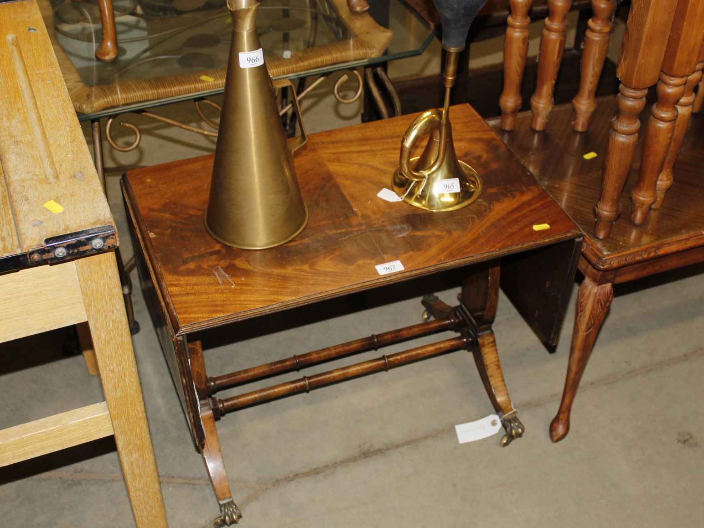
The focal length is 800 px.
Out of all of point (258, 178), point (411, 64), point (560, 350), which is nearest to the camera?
point (258, 178)

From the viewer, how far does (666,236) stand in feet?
5.74

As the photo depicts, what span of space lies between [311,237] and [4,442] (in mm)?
659

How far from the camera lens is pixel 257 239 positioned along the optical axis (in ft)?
5.02

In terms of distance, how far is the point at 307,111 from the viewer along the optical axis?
3.14m

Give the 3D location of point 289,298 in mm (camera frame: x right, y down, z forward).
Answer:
(-113, 62, 1456)

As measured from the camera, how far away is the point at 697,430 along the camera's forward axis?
206 cm

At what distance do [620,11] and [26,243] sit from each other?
123 inches

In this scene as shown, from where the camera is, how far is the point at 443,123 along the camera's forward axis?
5.22 feet

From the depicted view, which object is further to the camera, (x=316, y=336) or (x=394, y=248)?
(x=316, y=336)

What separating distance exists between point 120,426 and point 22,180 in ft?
1.59

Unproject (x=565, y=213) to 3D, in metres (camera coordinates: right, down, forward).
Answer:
(0.44, -0.11, 1.66)

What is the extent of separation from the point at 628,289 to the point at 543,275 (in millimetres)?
730

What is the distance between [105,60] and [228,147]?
27.6 inches

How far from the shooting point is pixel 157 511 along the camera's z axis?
5.42ft

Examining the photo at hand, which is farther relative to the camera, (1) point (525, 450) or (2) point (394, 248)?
(1) point (525, 450)

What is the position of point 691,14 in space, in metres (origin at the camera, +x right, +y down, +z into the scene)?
(0.62, -0.46, 1.45)

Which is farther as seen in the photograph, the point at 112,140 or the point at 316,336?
the point at 316,336

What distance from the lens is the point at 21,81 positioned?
1487 millimetres

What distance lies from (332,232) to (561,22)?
799mm

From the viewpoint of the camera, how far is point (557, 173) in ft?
6.35

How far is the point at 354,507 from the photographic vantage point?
1.90m

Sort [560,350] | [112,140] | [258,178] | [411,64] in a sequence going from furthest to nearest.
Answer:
[411,64] → [560,350] → [112,140] → [258,178]
